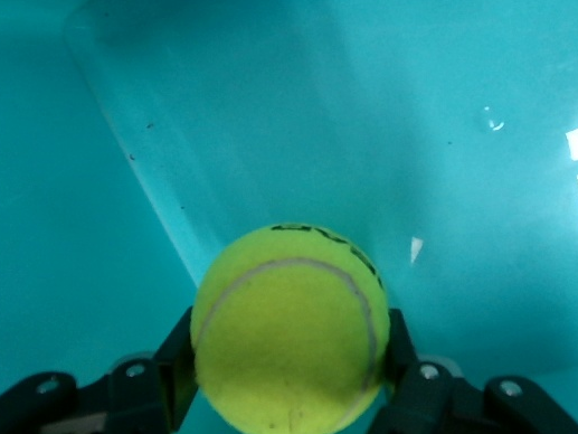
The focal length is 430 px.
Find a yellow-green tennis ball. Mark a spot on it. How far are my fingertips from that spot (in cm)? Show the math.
Where the fingertips would meet: at (297, 329), depth ≈ 16.4 cm
Yellow-green tennis ball: at (292, 321), depth ≈ 12.2 cm
Ahead = object depth - fingertip depth = 12.2 - 16.4 = -4.2 cm
Right of the fingertips ≈ 0.1 cm
Down from the fingertips ≈ -1.8 cm
Distance = √(ahead² + right² + down²) = √((-4.2)² + 0.1² + (-1.8)²) = 4.6 cm
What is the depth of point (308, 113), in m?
0.17
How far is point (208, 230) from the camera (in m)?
0.20
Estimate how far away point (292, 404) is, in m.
0.12
